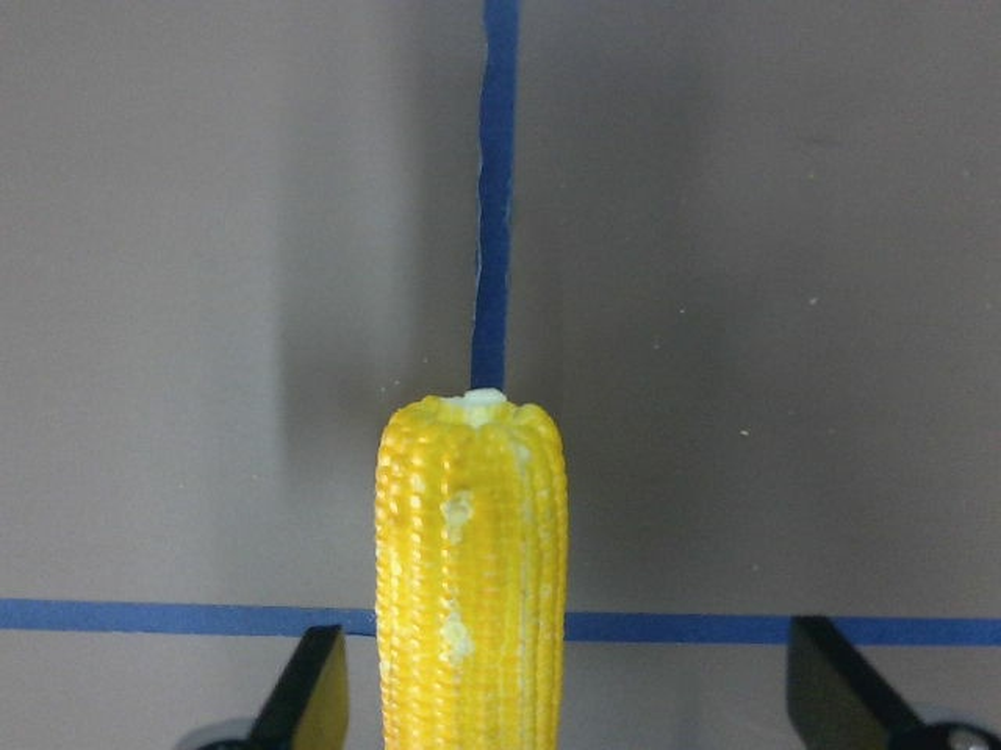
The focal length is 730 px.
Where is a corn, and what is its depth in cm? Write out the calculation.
Location: (471, 480)
Edge pixels: (377, 569), (565, 569)
Apparent span = 565 − 377 = 188 px
True span ≈ 4.8 cm
Depth = focal length × true span ÷ apparent span = 730 × 4.8 ÷ 188 = 18.6 cm
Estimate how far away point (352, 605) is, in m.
0.228
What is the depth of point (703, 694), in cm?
23.8
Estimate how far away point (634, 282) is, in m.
0.218
